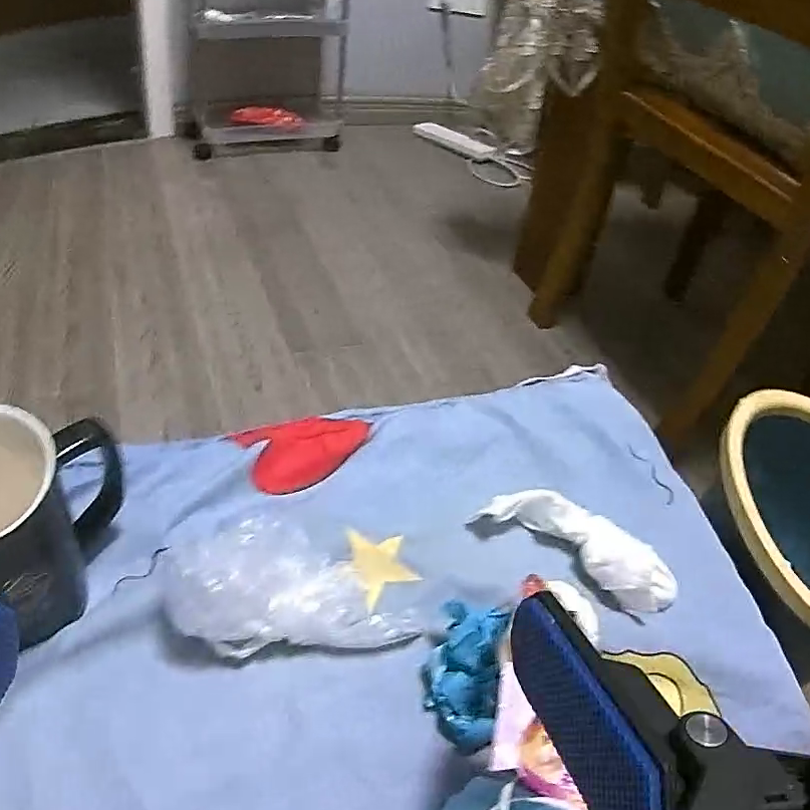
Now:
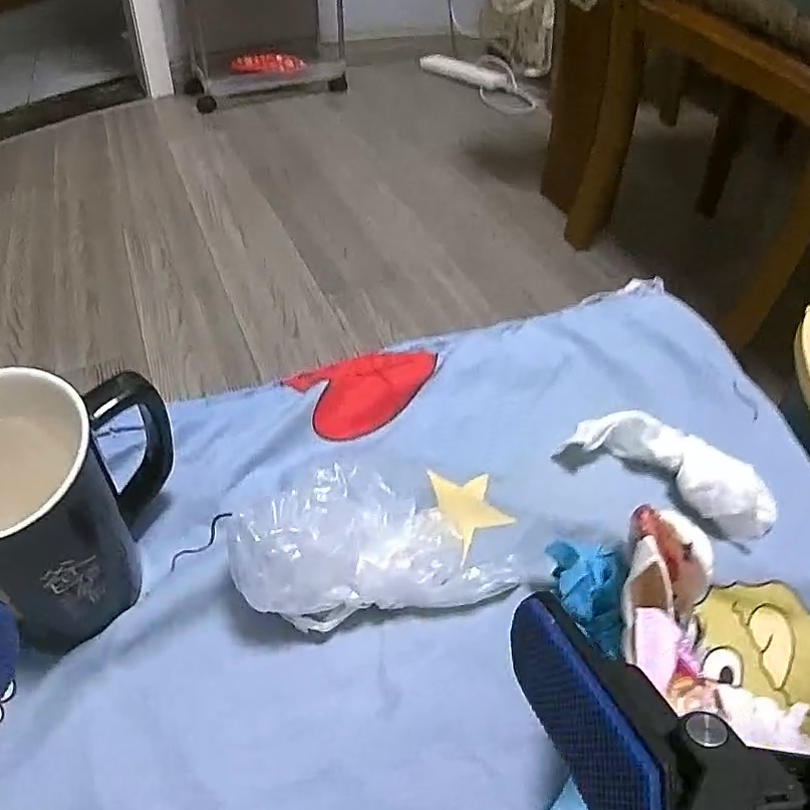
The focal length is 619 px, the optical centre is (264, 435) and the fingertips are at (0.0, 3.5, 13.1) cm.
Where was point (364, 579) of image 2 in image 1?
[277, 616]
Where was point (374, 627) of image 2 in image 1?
[286, 659]
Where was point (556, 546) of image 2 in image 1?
[453, 604]
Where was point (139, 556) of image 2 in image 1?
[87, 577]
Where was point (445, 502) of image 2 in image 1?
[359, 557]
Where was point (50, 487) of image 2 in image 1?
[19, 509]
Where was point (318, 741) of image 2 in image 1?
[228, 753]
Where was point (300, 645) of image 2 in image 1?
[219, 668]
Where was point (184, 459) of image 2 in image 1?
[134, 497]
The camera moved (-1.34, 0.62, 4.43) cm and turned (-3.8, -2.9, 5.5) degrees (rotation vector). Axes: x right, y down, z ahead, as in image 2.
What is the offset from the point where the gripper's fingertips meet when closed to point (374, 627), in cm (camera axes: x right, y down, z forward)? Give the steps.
In image 1: (286, 659)
Lens distortion: too large to triangulate
Estimated depth ≈ 27.3 cm
Right of the camera ≈ 5.1 cm
Down from the camera ≈ 8.9 cm
From the fingertips = (right, down, depth) - fingertips = (5.1, 8.9, 27.3) - (0.0, 3.5, 13.1) = (5.1, 5.4, 14.2) cm
Between the fingers? no
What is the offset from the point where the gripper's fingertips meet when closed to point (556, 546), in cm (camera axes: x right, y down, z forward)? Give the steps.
In image 1: (453, 604)
Lens distortion: too large to triangulate
Estimated depth ≈ 25.6 cm
Right of the camera ≈ 13.3 cm
Down from the camera ≈ 5.1 cm
From the fingertips = (right, down, depth) - fingertips = (13.3, 5.1, 25.6) - (0.0, 3.5, 13.1) = (13.3, 1.6, 12.5) cm
Between the fingers? no
